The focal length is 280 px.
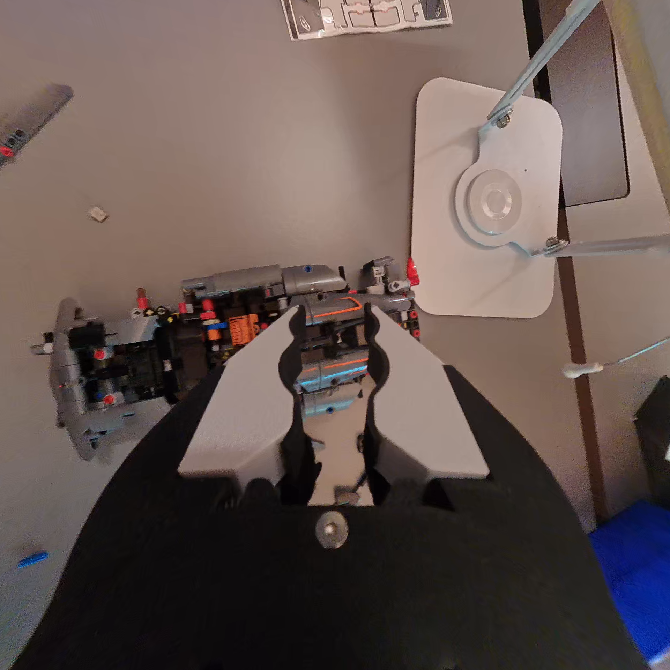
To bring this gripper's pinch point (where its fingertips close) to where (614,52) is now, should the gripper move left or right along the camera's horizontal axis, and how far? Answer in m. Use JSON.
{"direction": "right", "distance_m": 0.311}

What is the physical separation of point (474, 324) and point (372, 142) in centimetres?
20.4

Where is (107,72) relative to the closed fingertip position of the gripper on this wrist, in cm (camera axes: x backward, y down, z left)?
(-6.5, -18.8, 17.6)

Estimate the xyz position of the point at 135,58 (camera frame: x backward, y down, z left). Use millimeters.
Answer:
(-221, -217, 156)

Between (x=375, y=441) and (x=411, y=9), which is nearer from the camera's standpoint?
(x=375, y=441)

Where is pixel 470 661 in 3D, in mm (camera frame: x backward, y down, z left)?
(-37, 43, -18)

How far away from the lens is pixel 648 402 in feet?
1.122

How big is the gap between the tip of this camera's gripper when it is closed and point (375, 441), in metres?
0.091

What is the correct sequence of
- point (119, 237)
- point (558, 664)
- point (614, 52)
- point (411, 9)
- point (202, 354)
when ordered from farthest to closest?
point (614, 52) > point (411, 9) > point (119, 237) > point (202, 354) > point (558, 664)

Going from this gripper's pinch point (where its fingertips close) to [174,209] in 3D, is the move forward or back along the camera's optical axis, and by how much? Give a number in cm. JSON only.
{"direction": "forward", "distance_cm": 7.9}

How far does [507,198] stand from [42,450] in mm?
466

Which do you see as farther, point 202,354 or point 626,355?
point 626,355

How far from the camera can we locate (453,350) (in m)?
0.290

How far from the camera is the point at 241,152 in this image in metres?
0.240

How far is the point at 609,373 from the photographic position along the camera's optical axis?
332mm

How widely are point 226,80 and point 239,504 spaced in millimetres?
311

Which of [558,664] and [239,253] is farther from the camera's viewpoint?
[239,253]

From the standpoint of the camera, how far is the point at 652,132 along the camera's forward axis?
0.445ft

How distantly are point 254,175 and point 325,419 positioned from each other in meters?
0.228

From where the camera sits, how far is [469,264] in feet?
0.937

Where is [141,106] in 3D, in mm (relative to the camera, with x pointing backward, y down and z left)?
(-223, -181, 154)

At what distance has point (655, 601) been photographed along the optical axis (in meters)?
0.250

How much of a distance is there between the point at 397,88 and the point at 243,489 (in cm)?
34.4

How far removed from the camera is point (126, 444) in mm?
231

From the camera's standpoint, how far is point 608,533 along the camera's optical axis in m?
0.324

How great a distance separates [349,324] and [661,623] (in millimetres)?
362

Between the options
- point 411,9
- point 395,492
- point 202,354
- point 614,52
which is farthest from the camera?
point 614,52
